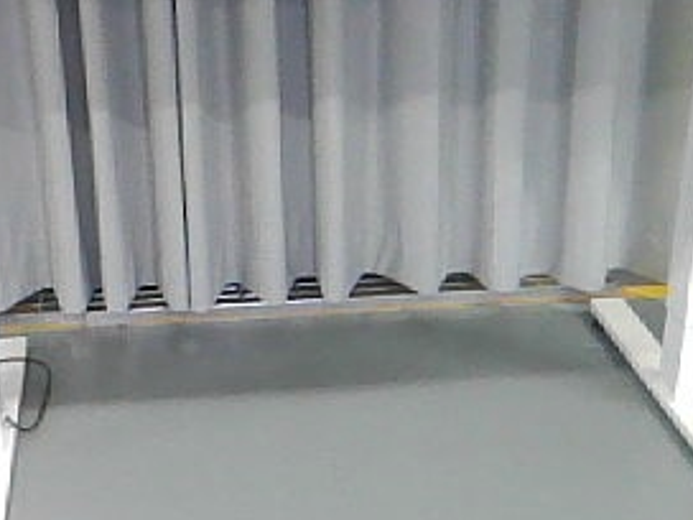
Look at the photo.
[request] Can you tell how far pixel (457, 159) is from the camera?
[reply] 2212 mm
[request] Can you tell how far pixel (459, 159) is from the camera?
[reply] 2214 mm
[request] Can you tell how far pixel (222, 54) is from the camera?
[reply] 2048 mm
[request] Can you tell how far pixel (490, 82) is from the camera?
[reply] 2138 mm
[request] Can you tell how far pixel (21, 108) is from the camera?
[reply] 2058 mm
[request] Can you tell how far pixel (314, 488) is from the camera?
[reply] 1735 mm
